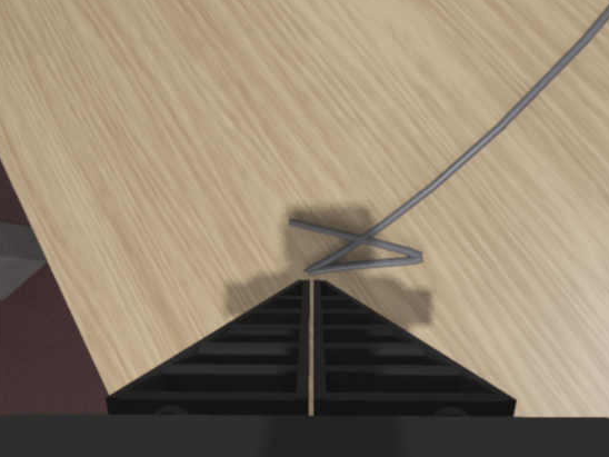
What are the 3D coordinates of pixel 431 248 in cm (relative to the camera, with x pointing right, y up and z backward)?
(7.5, -1.2, -31.0)

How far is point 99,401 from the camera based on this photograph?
1.447 metres

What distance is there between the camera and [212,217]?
36.7 cm

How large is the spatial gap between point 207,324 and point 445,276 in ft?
0.529

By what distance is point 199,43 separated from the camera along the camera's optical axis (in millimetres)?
393

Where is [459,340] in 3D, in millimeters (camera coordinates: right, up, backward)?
(88, -64, -296)

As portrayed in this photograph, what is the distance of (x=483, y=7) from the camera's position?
31.9 centimetres

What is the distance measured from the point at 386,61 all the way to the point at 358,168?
7.1 centimetres

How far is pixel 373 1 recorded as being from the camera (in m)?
0.347

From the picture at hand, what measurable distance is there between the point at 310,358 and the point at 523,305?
0.425ft

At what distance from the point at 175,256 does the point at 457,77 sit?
223 millimetres

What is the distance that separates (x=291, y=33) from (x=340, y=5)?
0.038 meters

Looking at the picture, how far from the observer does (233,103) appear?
375mm

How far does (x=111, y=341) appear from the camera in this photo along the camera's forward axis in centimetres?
38.3

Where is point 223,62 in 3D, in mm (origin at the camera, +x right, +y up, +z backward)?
(-58, 120, -383)

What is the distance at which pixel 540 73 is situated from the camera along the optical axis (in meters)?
0.302

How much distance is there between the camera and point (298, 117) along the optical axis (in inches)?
13.96
